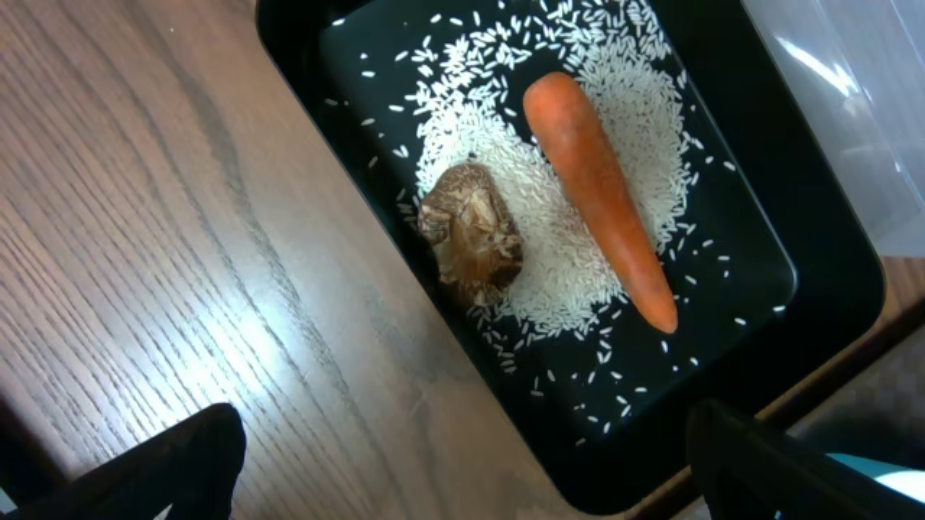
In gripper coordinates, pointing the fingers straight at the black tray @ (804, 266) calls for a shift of 0.184 m to the right and 0.042 m down.
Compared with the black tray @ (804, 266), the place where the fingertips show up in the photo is lower.
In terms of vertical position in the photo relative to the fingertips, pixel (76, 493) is further down.
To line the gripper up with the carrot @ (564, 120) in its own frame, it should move 0.044 m to the right and 0.036 m up.
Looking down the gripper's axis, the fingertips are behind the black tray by 0.155 m.
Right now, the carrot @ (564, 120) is 0.155 m from the gripper tips.
